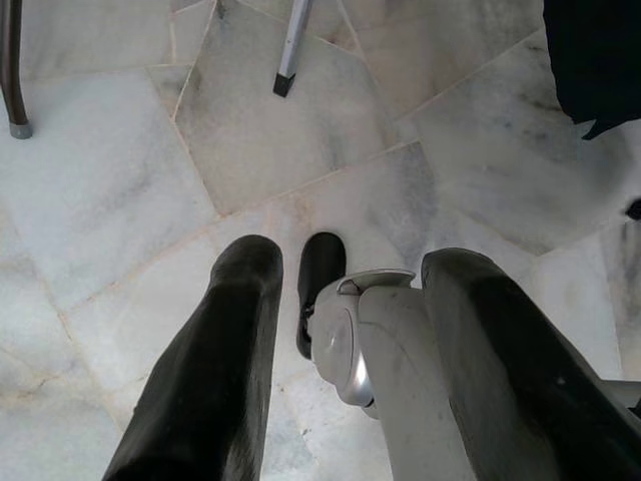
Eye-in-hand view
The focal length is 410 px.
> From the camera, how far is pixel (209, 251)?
Roughly 63 cm.
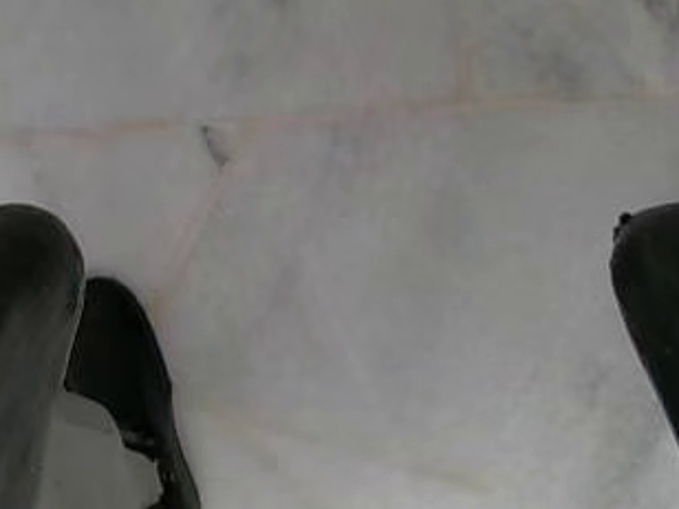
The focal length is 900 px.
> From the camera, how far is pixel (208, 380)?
Roughly 64 cm.
